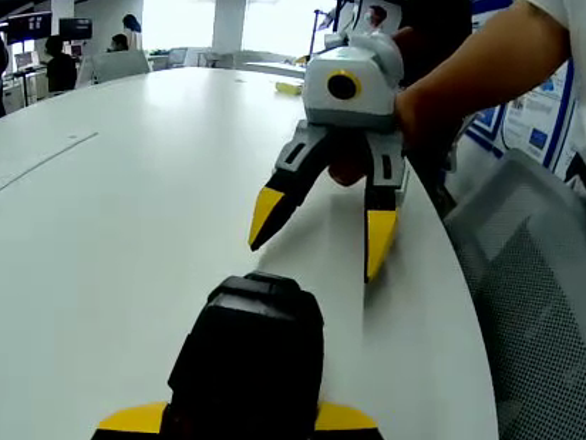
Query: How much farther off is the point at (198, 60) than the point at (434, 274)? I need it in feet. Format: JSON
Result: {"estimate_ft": 15.1}
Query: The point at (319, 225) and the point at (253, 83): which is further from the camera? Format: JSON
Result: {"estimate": "point at (253, 83)"}
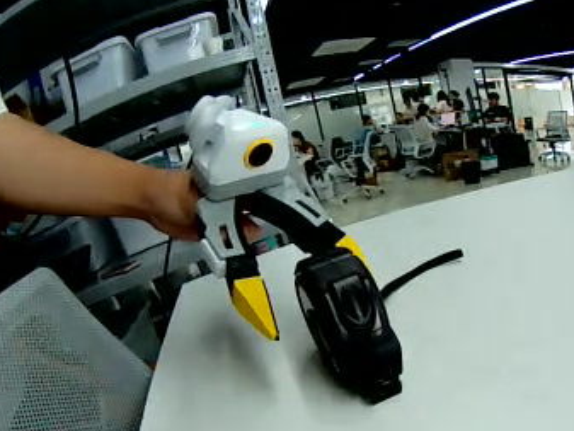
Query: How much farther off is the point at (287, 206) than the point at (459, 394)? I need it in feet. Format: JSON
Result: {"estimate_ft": 0.5}
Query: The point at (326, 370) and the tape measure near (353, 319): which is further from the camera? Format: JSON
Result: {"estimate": "point at (326, 370)"}
